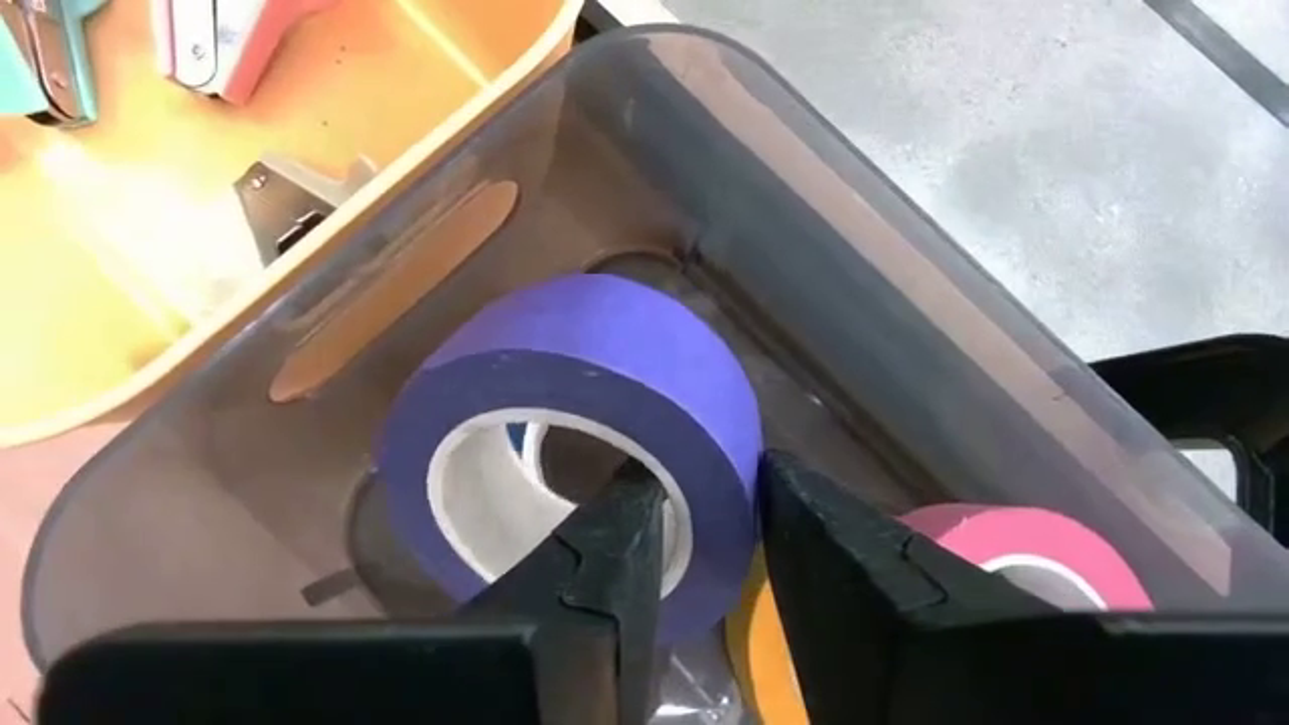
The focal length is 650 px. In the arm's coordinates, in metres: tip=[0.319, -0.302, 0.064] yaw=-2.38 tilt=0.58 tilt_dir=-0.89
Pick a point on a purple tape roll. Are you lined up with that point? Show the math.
Purple tape roll: at (587, 411)
Where the gripper would land: (722, 471)
Error right in the image ≈ -0.022 m
Error up in the image ≈ 0.007 m
Image right, in the arm's axes = (cos(yaw), sin(yaw)) = (cos(-2.38), sin(-2.38)) = (-0.724, -0.690)
Image up, in the arm's axes = (-sin(yaw), cos(yaw)) = (0.690, -0.724)
Move = error right × image right + error up × image up = -0.022 × (-0.724, -0.690) + 0.007 × (0.690, -0.724) = (0.021, 0.010) m
Goal = tip + move = (0.319, -0.302) + (0.021, 0.010) = (0.340, -0.292) m
Distance to move = √(0.021² + 0.010²) = 0.023 m
Lined up (within 0.02 m)? 0.023 ≥ 0.02, so no
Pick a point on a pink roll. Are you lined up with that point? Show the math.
Pink roll: at (1028, 548)
Where the gripper would land: (722, 471)
Error right in the image ≈ 0.062 m
Error up in the image ≈ -0.013 m
Image right, in the arm's axes = (cos(yaw), sin(yaw)) = (cos(-2.38), sin(-2.38)) = (-0.724, -0.690)
Image up, in the arm's axes = (-sin(yaw), cos(yaw)) = (0.690, -0.724)
Move = error right × image right + error up × image up = 0.062 × (-0.724, -0.690) + (-0.013) × (0.690, -0.724) = (-0.054, -0.033) m
Goal = tip + move = (0.319, -0.302) + (-0.054, -0.033) = (0.265, -0.335) m
Distance to move = √((-0.054)² + (-0.033)²) = 0.063 m
Lined up (within 0.02 m)? 0.063 ≥ 0.02, so no
